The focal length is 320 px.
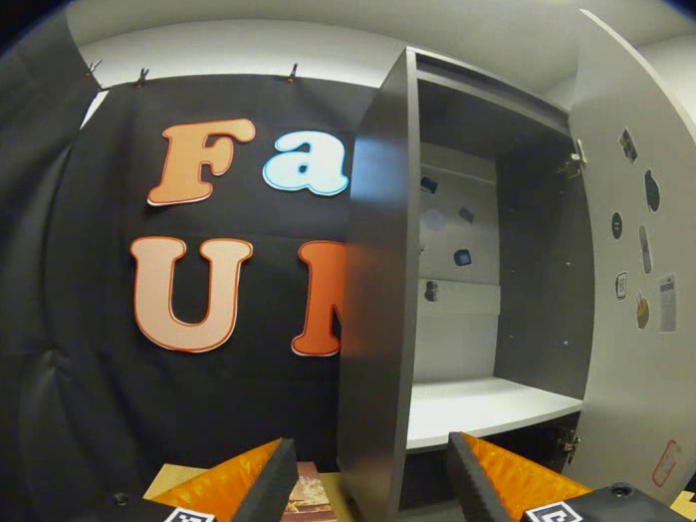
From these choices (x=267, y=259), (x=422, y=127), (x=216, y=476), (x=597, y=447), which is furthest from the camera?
(x=267, y=259)

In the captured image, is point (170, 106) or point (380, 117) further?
point (170, 106)

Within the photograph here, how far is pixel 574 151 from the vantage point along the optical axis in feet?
1.518

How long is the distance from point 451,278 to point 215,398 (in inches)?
24.79

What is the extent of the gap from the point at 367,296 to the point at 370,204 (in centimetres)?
16.6

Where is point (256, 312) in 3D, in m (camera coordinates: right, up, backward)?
(-0.208, -0.128, -0.689)

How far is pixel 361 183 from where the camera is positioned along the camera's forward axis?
1.918 ft

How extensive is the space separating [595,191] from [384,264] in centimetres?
40.3

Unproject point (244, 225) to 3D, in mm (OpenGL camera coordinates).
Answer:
(-245, 99, -724)

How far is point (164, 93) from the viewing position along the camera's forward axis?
2.495 ft

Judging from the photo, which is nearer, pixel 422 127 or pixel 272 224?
pixel 422 127

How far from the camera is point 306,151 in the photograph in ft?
2.681

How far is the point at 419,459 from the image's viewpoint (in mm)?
530

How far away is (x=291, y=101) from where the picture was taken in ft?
2.745

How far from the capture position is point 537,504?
6.0 cm

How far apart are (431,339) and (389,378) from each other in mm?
308

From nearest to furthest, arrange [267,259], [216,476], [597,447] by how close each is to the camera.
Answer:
[216,476]
[597,447]
[267,259]

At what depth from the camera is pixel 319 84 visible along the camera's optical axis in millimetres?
864

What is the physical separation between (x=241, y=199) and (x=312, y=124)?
33.0 centimetres

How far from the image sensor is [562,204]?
0.504 meters

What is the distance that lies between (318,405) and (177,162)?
2.599ft

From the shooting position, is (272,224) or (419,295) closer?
(419,295)

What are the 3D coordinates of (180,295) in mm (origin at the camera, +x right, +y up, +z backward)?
(-393, -80, -669)
